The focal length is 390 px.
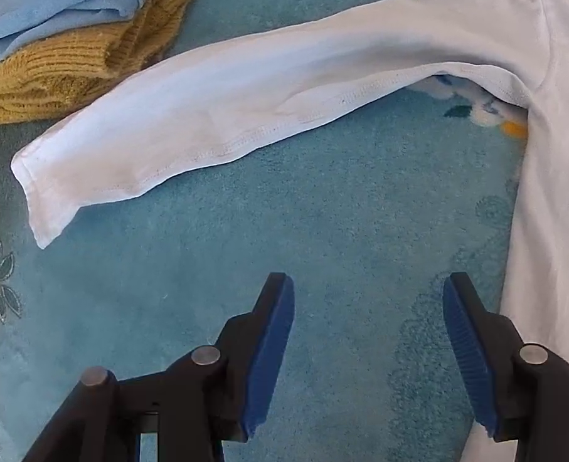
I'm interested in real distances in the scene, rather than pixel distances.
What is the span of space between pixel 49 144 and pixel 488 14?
31.2 centimetres

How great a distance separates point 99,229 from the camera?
0.220 meters

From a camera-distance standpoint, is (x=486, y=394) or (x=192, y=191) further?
(x=192, y=191)

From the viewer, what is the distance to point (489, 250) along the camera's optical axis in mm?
191

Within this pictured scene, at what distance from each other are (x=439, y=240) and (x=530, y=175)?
0.071m

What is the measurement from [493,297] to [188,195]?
18.0cm

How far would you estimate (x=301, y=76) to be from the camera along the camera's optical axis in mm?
218

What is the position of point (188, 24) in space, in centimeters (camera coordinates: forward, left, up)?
(24.6, 7.6, 14.5)

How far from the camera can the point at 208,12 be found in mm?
247

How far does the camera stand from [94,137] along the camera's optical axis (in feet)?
0.716

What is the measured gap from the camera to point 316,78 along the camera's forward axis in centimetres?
21.8

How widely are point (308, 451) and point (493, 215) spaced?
166mm

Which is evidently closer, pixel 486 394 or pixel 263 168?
pixel 486 394

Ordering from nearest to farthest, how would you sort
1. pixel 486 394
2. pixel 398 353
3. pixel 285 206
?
pixel 486 394 → pixel 398 353 → pixel 285 206

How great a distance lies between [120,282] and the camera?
21.2cm

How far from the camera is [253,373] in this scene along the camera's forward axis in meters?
0.081

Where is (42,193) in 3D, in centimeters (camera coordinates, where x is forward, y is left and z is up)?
(21.5, 15.9, 1.8)

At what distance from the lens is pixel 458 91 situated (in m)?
0.213

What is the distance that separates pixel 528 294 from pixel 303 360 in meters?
0.127

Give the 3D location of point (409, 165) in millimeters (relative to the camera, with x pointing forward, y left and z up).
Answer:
(207, -70, 37)

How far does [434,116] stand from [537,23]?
12.0 centimetres

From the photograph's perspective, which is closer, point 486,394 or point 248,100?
point 486,394

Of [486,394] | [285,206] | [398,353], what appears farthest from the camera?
[285,206]
